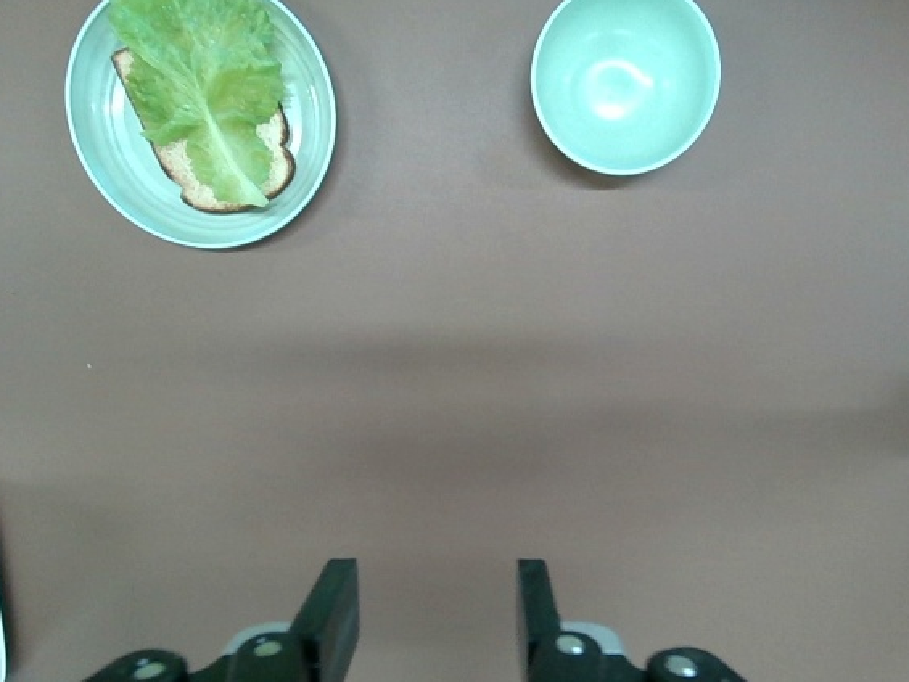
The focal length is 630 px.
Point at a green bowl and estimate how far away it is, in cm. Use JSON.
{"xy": [625, 65], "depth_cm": 47.7}
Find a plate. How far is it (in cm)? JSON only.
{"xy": [118, 156], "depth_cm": 47.7}
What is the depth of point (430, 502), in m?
0.56
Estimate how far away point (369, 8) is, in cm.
47.7
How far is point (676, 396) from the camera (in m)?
0.54
